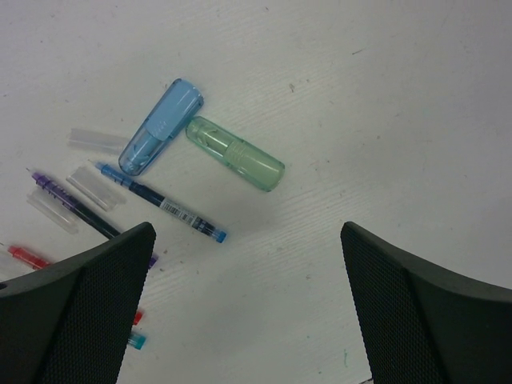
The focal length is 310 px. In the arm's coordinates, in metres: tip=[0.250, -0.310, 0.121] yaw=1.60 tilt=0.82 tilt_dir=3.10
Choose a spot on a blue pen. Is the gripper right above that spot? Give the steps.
Blue pen: pixel (166, 204)
Where the gripper would land: (238, 220)
Error right in the picture ~ -0.057 m
Error up in the picture ~ 0.014 m
Picture right, in the arm's axes = (cos(yaw), sin(yaw)) = (cos(1.60), sin(1.60)) = (-0.029, 1.000)
Picture up, in the arm's axes = (-sin(yaw), cos(yaw)) = (-1.000, -0.029)
Move = error right * picture right + error up * picture up = -0.057 * (-0.029, 1.000) + 0.014 * (-1.000, -0.029) = (-0.012, -0.057) m
Target = tip + move = (0.250, -0.310) + (-0.012, -0.057) = (0.238, -0.367) m
Length of the move = sqrt((-0.012)**2 + (-0.057)**2) = 0.058 m
Lined up (within 0.02 m)? 0.058 >= 0.02, so no
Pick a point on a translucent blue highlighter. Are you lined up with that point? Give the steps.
Translucent blue highlighter: pixel (173, 112)
Where the gripper would land: (238, 220)
Error right in the picture ~ -0.050 m
Error up in the picture ~ 0.083 m
Picture right, in the arm's axes = (cos(yaw), sin(yaw)) = (cos(1.60), sin(1.60)) = (-0.029, 1.000)
Picture up, in the arm's axes = (-sin(yaw), cos(yaw)) = (-1.000, -0.029)
Move = error right * picture right + error up * picture up = -0.050 * (-0.029, 1.000) + 0.083 * (-1.000, -0.029) = (-0.082, -0.052) m
Target = tip + move = (0.250, -0.310) + (-0.082, -0.052) = (0.168, -0.362) m
Length of the move = sqrt((-0.082)**2 + (-0.052)**2) = 0.097 m
Lined up (within 0.02 m)? 0.097 >= 0.02, so no
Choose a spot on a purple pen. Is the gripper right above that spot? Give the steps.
Purple pen: pixel (58, 192)
Where the gripper would land: (238, 220)
Error right in the picture ~ -0.141 m
Error up in the picture ~ 0.023 m
Picture right, in the arm's axes = (cos(yaw), sin(yaw)) = (cos(1.60), sin(1.60)) = (-0.029, 1.000)
Picture up, in the arm's axes = (-sin(yaw), cos(yaw)) = (-1.000, -0.029)
Move = error right * picture right + error up * picture up = -0.141 * (-0.029, 1.000) + 0.023 * (-1.000, -0.029) = (-0.019, -0.142) m
Target = tip + move = (0.250, -0.310) + (-0.019, -0.142) = (0.231, -0.452) m
Length of the move = sqrt((-0.019)**2 + (-0.142)**2) = 0.143 m
Lined up (within 0.02 m)? 0.143 >= 0.02, so no
